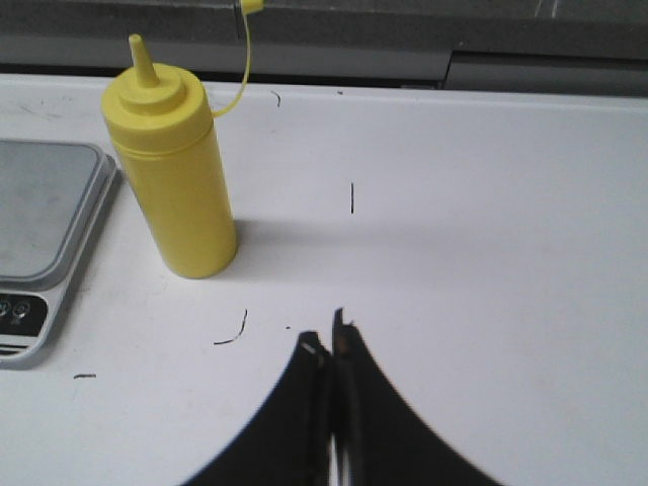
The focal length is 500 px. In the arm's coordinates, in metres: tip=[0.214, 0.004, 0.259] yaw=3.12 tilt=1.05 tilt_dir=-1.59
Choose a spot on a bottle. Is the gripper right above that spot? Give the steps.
Bottle: at (158, 118)
Spot straight below the gripper: below the picture
Offset right in the picture ≈ -0.095 m
Offset up in the picture ≈ 0.179 m
Picture right, in the arm's axes = (cos(yaw), sin(yaw)) = (cos(3.12), sin(3.12)) = (-1.000, 0.022)
Picture up, in the arm's axes = (-sin(yaw), cos(yaw)) = (-0.022, -1.000)
Move = offset right · picture right + offset up · picture up = -0.095 · (-1.000, 0.022) + 0.179 · (-0.022, -1.000) = (0.091, -0.181) m
Goal = tip + move = (0.214, 0.004) + (0.091, -0.181) = (0.305, -0.177) m
Length of the move = √(0.091² + (-0.181)²) = 0.203 m
Lined up (within 0.02 m)? 0.203 ≥ 0.02, so no
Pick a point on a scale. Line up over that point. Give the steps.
Scale: at (55, 184)
Spot straight below the gripper: below the picture
Offset right in the picture ≈ -0.225 m
Offset up in the picture ≈ 0.245 m
Picture right, in the arm's axes = (cos(yaw), sin(yaw)) = (cos(3.12), sin(3.12)) = (-1.000, 0.022)
Picture up, in the arm's axes = (-sin(yaw), cos(yaw)) = (-0.022, -1.000)
Move = offset right · picture right + offset up · picture up = -0.225 · (-1.000, 0.022) + 0.245 · (-0.022, -1.000) = (0.220, -0.250) m
Goal = tip + move = (0.214, 0.004) + (0.220, -0.250) = (0.434, -0.246) m
Length of the move = √(0.220² + (-0.250)²) = 0.333 m
Lined up before the move (within 0.02 m)? 0.333 ≥ 0.02, so no
